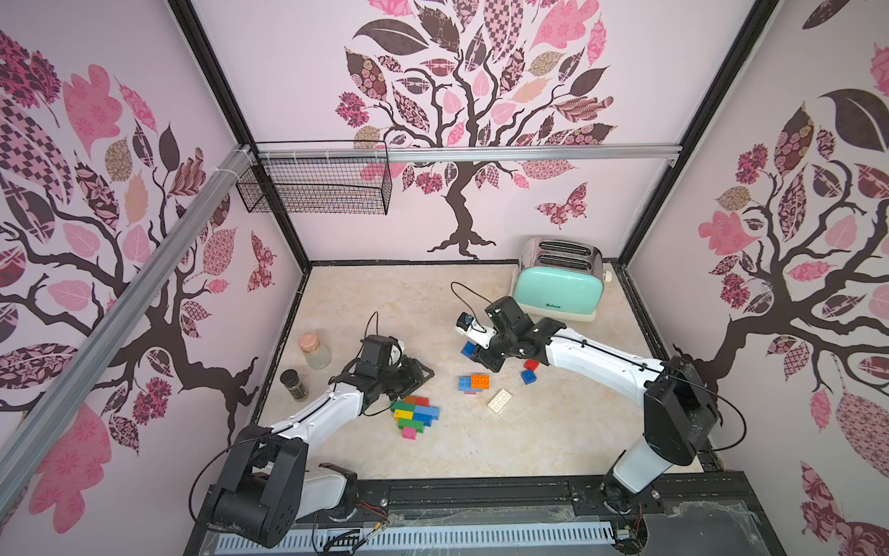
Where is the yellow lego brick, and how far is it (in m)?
(398, 414), 0.853 m
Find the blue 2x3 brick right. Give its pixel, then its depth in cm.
(427, 420), 86.6 cm
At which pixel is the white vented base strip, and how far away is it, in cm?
(379, 538), 70.8 cm
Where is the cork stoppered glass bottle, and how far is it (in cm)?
(317, 354), 91.7 cm
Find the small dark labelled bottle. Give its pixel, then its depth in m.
(289, 377), 0.838 m
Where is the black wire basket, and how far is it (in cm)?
(281, 178), 96.7 cm
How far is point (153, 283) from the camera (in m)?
0.595
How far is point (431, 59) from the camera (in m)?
0.784
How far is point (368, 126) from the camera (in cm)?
90.3
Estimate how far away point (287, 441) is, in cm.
44.1
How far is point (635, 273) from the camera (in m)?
1.238
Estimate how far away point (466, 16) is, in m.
0.729
